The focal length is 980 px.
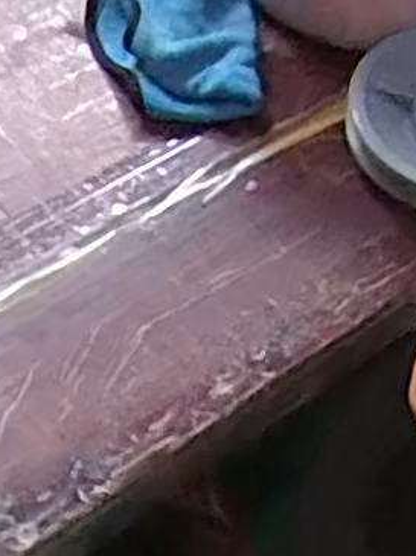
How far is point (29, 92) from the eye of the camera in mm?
616

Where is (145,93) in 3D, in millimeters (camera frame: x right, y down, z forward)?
(-37, -111, 602)

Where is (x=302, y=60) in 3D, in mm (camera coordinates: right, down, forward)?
(61, -140, 639)

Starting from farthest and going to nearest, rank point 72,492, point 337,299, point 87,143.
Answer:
point 87,143, point 337,299, point 72,492

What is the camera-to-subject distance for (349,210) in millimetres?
573

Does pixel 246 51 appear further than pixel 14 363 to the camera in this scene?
Yes

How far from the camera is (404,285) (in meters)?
0.543

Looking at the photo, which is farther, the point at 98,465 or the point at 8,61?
the point at 8,61

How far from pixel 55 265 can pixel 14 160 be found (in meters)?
0.079

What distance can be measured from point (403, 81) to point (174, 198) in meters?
0.154

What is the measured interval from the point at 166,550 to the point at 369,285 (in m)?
0.240

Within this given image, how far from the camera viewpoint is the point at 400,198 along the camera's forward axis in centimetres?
56.9

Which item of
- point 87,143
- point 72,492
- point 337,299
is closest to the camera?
point 72,492

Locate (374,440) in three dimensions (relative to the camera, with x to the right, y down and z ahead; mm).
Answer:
(110, 108, 642)

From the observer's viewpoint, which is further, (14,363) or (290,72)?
(290,72)

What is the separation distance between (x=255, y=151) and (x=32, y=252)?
0.487ft

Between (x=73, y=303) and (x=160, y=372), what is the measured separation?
60mm

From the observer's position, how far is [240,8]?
2.071 ft

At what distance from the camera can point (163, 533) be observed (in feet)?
2.133

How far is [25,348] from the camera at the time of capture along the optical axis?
50.9 cm

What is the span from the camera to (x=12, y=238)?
0.551 metres

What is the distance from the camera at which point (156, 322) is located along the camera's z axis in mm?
521

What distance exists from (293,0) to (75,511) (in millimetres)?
391
